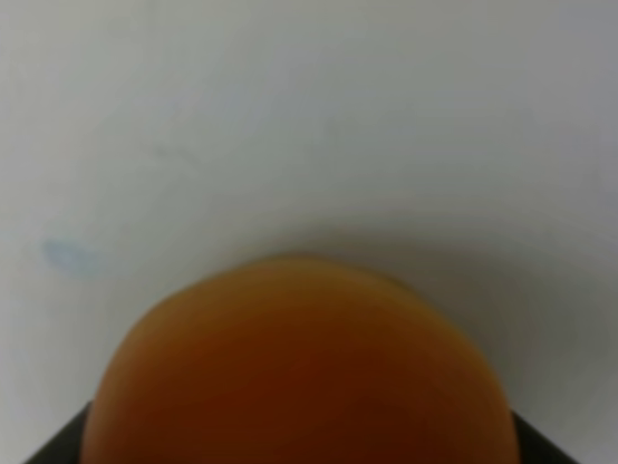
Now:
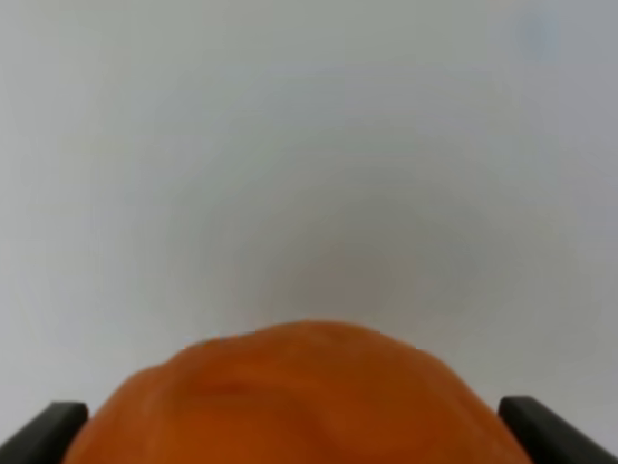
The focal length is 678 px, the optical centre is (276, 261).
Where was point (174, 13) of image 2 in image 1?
out of view
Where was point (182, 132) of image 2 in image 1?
out of view
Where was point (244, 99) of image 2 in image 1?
out of view
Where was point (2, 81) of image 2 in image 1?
out of view
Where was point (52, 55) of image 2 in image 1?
out of view
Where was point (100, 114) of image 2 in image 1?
out of view
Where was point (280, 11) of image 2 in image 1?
out of view
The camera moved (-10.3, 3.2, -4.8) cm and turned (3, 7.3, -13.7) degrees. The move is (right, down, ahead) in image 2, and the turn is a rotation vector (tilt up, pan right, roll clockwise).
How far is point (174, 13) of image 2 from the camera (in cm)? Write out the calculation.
Same point in image 1: out of view, so can't triangulate
Depth by eye ≈ 16.3 cm
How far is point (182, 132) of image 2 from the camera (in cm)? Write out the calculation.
Same point in image 1: out of view, so can't triangulate
Depth by eye ≈ 17.2 cm
